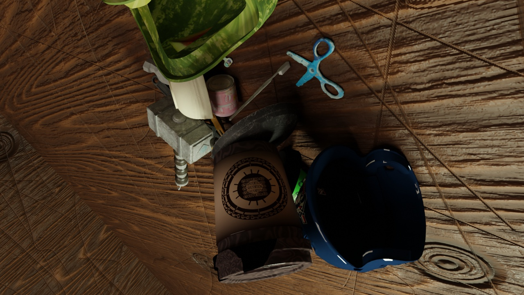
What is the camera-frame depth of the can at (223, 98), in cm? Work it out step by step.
Edges: (218, 74), (228, 116)
Real size parallel to the image plane ≈ 10.0 cm
Size in the image = √((228 − 218)² + (116 − 74)²) = 43 px
Focal length ≈ 380 px
Distance from the camera = focal length × real size / size in the image = 380 × 10.0 / 43 = 88.4 cm
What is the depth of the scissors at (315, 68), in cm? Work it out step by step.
Edges: (318, 38), (337, 99)
Real size parallel to the image plane ≈ 11.8 cm
Size in the image = √((337 − 318)² + (99 − 38)²) = 64 px
Distance from the camera = focal length × real size / size in the image = 380 × 11.8 / 64 = 70.1 cm
